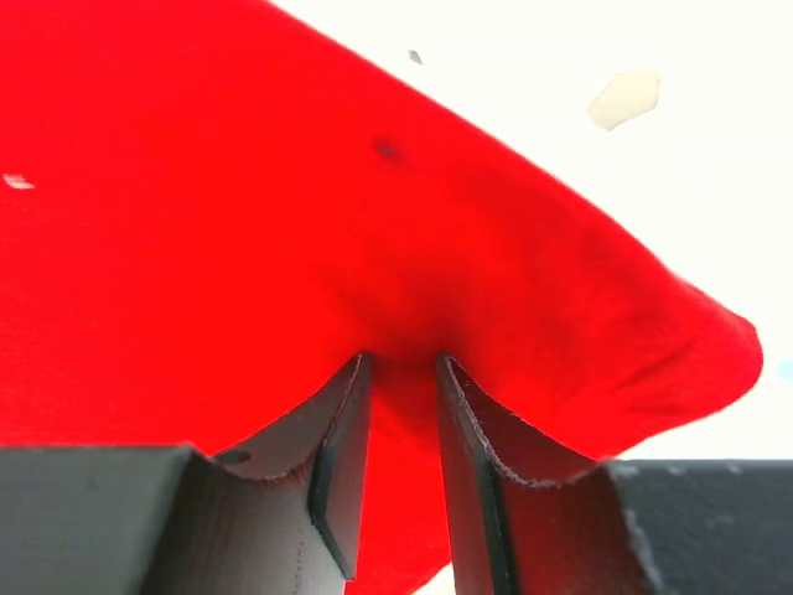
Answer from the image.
**Work out how far the gripper fingertips are from the red cloth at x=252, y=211. Answer in m.**
0.062 meters

